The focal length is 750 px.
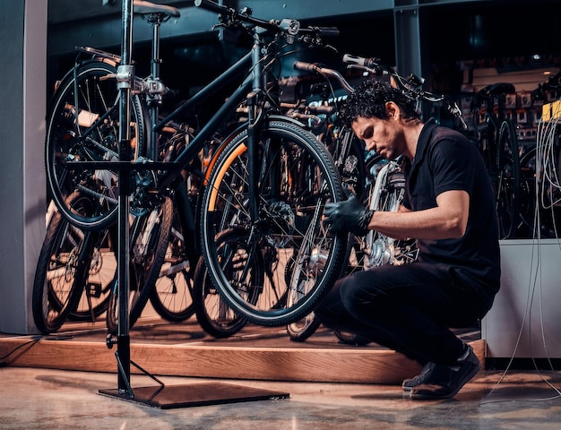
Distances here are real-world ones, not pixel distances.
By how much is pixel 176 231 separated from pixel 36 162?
0.88 m

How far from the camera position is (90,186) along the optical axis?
13.8ft

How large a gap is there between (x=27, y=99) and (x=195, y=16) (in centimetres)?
118

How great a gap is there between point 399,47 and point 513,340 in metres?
1.62

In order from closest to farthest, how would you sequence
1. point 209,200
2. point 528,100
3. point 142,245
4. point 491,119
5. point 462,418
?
point 462,418 < point 209,200 < point 142,245 < point 491,119 < point 528,100

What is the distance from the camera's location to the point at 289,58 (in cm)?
657

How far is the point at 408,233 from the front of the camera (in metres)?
2.58

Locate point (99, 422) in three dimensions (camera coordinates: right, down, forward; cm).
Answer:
(-61, 70, 255)

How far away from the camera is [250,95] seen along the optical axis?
9.31 ft

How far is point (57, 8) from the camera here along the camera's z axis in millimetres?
5082

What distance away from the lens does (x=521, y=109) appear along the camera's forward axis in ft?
21.1

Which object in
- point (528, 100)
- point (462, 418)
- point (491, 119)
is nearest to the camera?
point (462, 418)

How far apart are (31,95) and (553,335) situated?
3.02 meters

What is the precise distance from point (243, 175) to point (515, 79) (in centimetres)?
436

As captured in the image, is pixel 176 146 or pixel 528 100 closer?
pixel 176 146

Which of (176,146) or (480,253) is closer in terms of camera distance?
(480,253)

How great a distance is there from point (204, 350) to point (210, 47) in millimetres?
3636

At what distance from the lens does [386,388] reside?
312cm

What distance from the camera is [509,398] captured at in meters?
2.87

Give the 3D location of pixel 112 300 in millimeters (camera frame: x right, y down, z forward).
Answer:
(-914, 466, 4102)

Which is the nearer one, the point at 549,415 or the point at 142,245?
the point at 549,415

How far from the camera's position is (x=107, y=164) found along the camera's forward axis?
2930 mm

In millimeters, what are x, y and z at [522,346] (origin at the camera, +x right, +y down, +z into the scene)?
(1096, 594, 3408)
